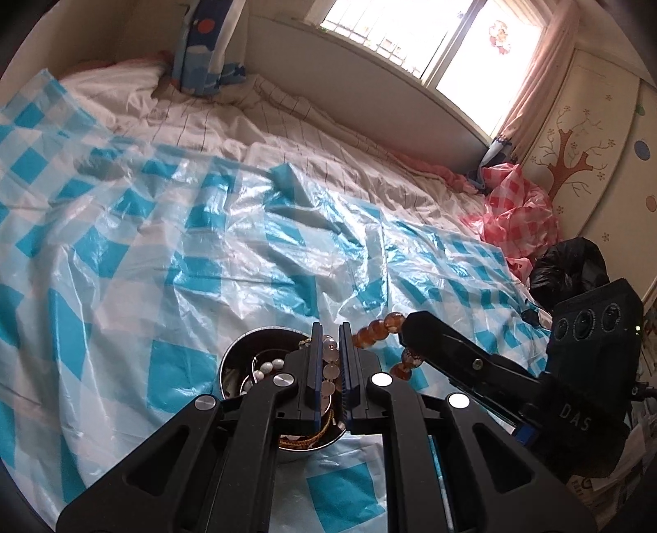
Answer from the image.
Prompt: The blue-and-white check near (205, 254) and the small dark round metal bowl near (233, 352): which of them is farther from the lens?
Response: The blue-and-white check, I'd say.

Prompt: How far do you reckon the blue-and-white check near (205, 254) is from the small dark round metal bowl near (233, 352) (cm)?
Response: My estimate is 13.9 centimeters.

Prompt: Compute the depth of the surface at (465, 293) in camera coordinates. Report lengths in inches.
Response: About 16.9 inches from the camera.

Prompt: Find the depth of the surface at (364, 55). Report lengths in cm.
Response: The depth is 75.5 centimeters.

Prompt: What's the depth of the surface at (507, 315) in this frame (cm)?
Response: 45.3 centimeters, roughly.

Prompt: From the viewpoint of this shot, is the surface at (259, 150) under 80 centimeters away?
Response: yes

